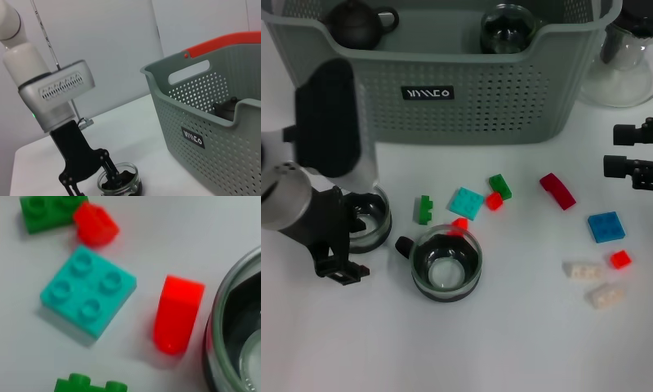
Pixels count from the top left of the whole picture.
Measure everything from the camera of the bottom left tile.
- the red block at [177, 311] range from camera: 0.21 m
